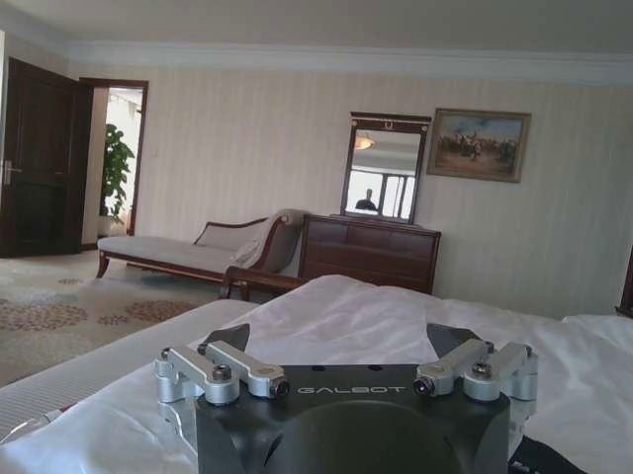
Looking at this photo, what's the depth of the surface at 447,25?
2.97 metres

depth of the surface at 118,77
4.22 metres

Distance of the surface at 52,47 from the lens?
4.11 metres

